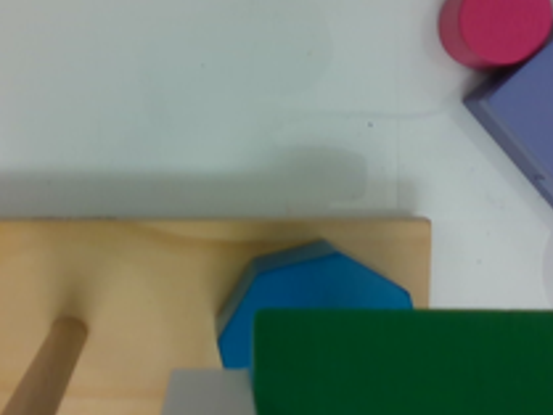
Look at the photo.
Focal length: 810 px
Query: Guess how far point (435, 270) is from the lens. [meters]
Result: 0.33
Query: Distance, point (205, 151) to point (175, 360) (meters)?
Result: 0.08
Query: Does point (117, 191) lie beyond 0.72 m of the camera?
Result: no
Query: How far apart, point to point, are point (117, 191) and point (435, 270) (meters)?
Result: 0.13
Query: is the camera less than 0.13 m away from point (363, 265)
Result: no
Query: Say the depth of point (210, 72). [meters]
Result: 0.31
Query: Work out how far point (205, 151) is from the camera's viewpoint. [meters]
Result: 0.32
